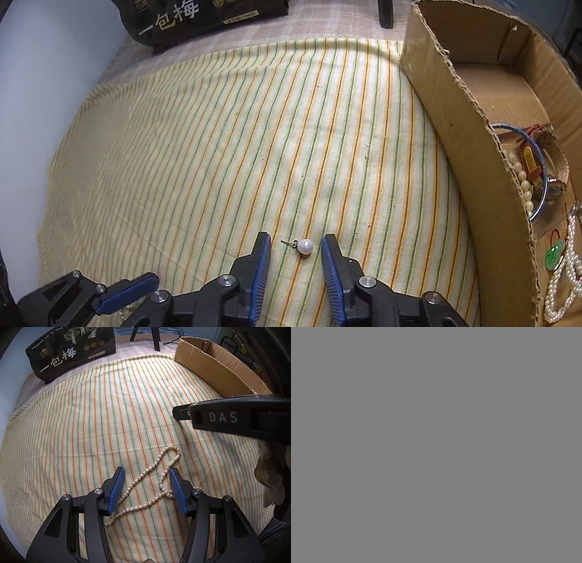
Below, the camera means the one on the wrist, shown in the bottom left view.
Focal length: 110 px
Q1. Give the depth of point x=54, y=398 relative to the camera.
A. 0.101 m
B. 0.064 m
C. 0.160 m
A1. C.

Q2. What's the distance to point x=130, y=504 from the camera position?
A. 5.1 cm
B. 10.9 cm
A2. B.

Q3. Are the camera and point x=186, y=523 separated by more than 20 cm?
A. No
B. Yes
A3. A.

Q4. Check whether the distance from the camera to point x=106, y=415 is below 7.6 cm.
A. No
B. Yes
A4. A.

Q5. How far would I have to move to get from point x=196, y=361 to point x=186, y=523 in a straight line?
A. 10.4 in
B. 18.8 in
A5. A.

